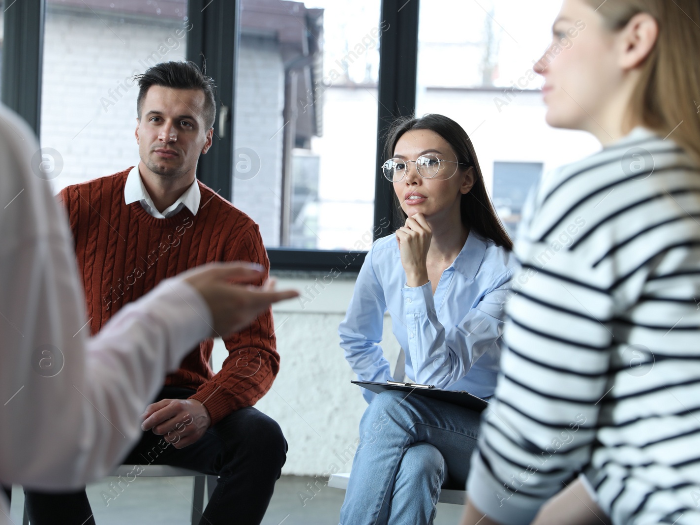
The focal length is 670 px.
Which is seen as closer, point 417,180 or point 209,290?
point 209,290

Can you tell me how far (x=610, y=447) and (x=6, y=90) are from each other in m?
3.12

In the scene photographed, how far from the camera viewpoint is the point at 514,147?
3186 millimetres

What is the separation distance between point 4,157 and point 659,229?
0.63 meters

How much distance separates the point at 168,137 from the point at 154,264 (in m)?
0.40

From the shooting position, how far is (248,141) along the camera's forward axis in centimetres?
317

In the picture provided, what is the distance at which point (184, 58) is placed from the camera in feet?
10.0

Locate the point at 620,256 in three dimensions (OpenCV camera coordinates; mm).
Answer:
(288, -7, 717)

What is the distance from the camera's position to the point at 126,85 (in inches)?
124

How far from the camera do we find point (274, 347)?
2011 mm

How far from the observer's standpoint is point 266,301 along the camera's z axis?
73 cm

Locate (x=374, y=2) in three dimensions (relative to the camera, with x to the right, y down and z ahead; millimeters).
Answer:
(114, -1207, 3115)

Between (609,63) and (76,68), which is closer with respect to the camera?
(609,63)

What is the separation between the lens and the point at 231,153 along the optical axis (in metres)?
3.10

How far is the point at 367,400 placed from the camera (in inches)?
78.3

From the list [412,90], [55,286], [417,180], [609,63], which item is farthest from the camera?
[412,90]

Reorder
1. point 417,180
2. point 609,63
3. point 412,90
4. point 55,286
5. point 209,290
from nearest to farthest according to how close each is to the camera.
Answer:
point 55,286 < point 209,290 < point 609,63 < point 417,180 < point 412,90

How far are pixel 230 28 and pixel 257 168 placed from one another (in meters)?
0.64

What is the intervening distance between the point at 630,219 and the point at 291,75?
268cm

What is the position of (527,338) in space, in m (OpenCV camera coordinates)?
(0.20, 0.09, 0.76)

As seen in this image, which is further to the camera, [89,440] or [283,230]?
[283,230]

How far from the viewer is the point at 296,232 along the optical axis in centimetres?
322

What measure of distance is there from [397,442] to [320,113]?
6.62 ft
